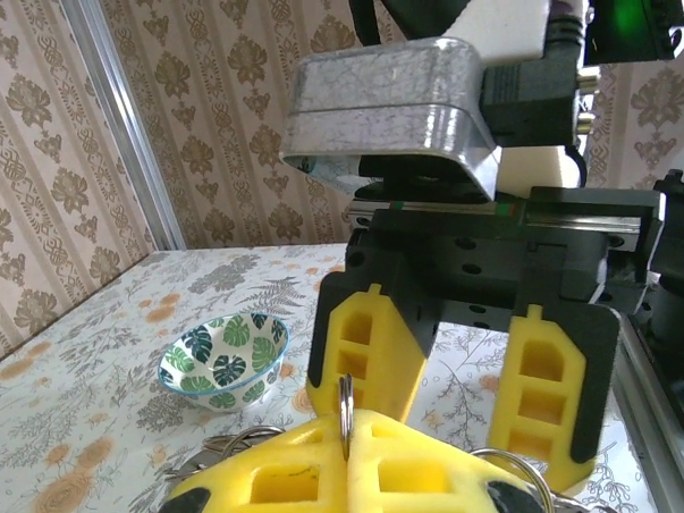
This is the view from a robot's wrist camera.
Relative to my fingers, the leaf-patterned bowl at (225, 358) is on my left.
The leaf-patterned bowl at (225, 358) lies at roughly forty-six centimetres from the camera.
